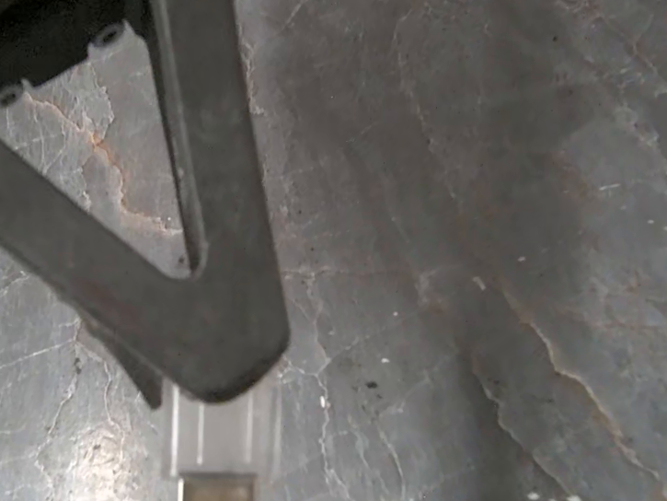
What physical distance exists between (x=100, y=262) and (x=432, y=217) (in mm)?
153

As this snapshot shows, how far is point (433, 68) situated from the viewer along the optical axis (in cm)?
24.3

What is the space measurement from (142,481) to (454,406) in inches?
3.81

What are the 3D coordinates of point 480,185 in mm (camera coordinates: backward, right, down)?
(-219, 45, -19)

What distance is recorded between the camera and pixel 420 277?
205mm

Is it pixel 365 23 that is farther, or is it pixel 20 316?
pixel 365 23

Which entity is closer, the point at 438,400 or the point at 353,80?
the point at 438,400

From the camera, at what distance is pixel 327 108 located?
0.784ft

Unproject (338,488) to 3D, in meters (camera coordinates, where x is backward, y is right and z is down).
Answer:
(-0.177, 0.000, 0.064)

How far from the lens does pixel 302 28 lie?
0.26 m

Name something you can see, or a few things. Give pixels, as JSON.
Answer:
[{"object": "cover", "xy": [222, 429]}]

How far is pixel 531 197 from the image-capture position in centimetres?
21.6

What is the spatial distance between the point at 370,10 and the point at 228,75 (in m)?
0.19

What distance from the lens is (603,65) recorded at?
23.6cm

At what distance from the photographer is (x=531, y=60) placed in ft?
0.79

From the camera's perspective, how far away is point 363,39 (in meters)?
0.25

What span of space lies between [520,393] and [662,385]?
0.04 m

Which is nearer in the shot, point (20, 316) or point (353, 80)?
point (20, 316)
